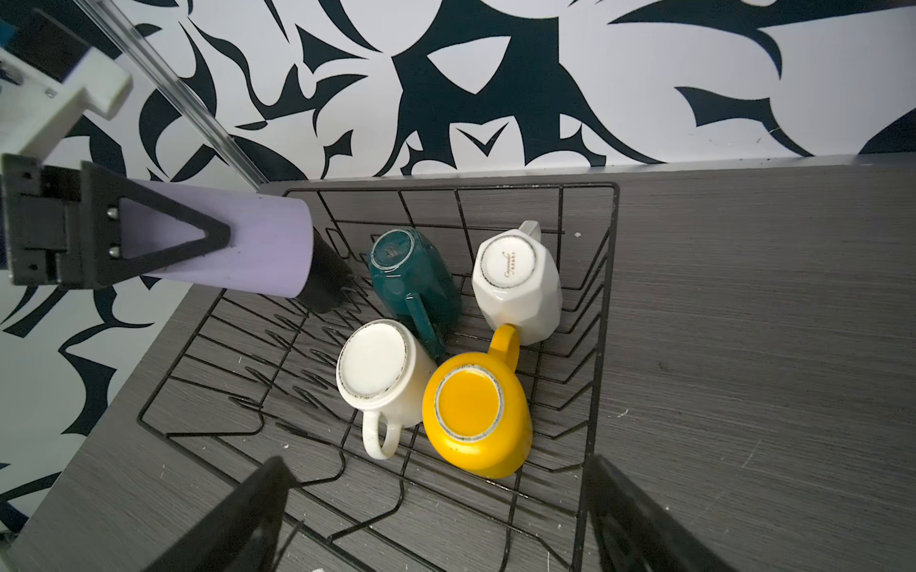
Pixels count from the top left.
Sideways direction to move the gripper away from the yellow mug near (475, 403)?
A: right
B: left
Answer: B
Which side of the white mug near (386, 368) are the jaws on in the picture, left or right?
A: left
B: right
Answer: B
